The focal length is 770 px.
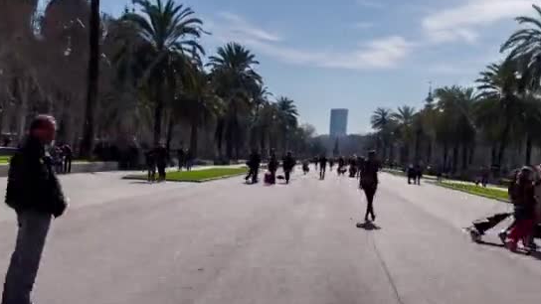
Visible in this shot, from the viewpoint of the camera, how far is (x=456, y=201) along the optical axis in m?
29.4

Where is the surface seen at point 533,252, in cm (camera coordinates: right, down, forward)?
(440, 169, 1280)

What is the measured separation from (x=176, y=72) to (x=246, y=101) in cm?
2806

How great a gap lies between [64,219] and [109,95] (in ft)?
159

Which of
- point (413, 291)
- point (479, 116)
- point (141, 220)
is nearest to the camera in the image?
point (413, 291)

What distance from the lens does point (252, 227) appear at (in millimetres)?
14935

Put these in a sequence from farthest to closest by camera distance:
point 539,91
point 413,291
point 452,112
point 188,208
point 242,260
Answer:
point 452,112 → point 539,91 → point 188,208 → point 242,260 → point 413,291

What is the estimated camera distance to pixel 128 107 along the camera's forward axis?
58.4 meters

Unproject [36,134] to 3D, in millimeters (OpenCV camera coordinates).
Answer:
(-1934, -144, 6354)

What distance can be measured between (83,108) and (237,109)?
16.3m

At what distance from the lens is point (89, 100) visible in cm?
3777

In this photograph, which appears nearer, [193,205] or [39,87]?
[193,205]

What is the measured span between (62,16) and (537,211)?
180 ft

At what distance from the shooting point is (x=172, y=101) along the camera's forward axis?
56469 millimetres

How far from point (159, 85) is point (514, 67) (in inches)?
857

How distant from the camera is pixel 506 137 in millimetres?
61298

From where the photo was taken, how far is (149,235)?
1283cm

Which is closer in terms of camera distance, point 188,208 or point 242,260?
point 242,260

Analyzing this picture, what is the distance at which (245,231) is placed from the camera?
45.7ft

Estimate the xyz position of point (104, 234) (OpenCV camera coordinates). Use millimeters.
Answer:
(-2739, 1374, 12722)

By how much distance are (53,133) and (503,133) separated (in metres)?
58.4

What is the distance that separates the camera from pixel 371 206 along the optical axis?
17638 millimetres

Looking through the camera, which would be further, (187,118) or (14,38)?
(187,118)
